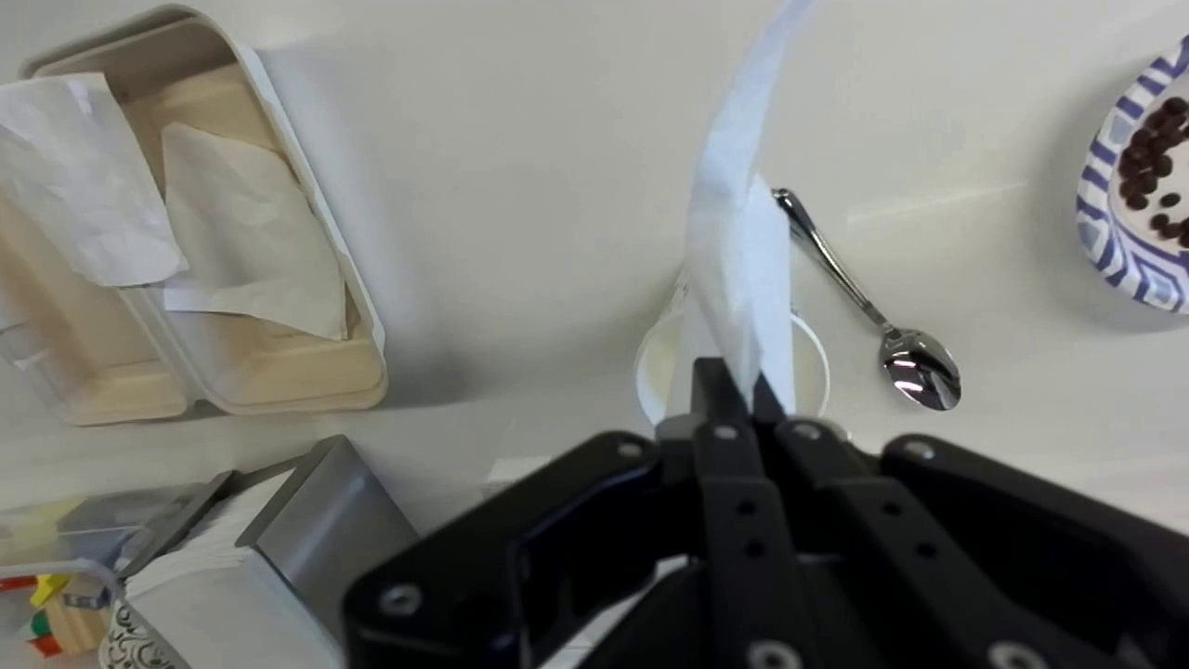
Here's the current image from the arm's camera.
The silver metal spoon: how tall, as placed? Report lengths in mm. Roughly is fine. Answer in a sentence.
It stands 24 millimetres high.
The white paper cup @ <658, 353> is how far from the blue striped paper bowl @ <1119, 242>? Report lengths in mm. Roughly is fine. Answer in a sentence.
It's about 240 millimetres.
